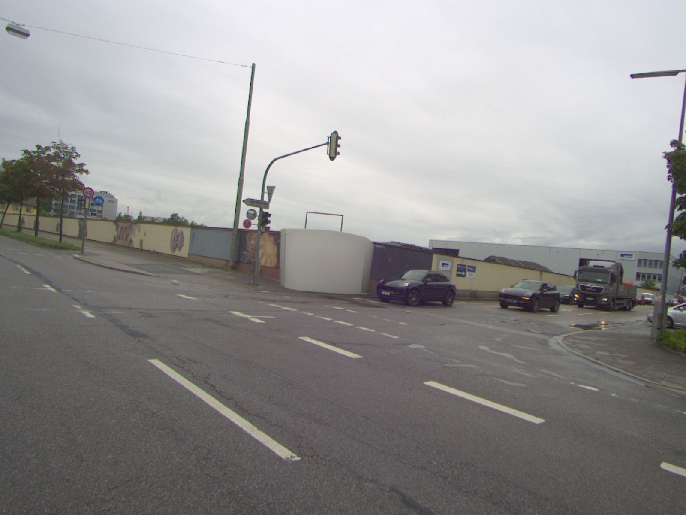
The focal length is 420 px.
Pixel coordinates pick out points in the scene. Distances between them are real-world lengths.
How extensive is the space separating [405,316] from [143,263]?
52.9ft

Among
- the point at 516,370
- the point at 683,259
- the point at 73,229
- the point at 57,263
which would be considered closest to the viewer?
the point at 516,370

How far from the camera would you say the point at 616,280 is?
3093 centimetres

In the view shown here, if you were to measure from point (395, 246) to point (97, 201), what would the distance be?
18293mm

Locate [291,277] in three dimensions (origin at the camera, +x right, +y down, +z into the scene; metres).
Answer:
(-2.50, 0.96, 20.98)

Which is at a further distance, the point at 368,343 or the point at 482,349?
the point at 482,349

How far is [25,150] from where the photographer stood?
34691mm

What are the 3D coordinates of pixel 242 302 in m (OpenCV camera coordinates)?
(-2.97, 1.30, 12.65)

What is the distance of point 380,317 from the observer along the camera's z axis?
1289cm

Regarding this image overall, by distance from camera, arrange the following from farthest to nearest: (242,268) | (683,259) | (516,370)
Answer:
1. (242,268)
2. (683,259)
3. (516,370)

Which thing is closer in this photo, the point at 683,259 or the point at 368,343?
the point at 368,343

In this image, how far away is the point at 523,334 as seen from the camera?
42.5ft

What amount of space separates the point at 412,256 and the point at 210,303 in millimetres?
14192

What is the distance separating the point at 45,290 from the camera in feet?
33.4

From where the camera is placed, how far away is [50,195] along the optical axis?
3511 cm

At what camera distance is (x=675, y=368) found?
927 cm

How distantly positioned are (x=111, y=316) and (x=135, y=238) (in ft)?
104

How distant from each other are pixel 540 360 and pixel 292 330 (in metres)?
5.29

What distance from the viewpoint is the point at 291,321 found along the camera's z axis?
1009 centimetres

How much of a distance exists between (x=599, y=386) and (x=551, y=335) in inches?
276

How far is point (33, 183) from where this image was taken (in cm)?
3444

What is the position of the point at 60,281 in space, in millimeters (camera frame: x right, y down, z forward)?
(-8119, 687, 12536)

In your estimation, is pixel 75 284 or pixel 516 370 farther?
pixel 75 284
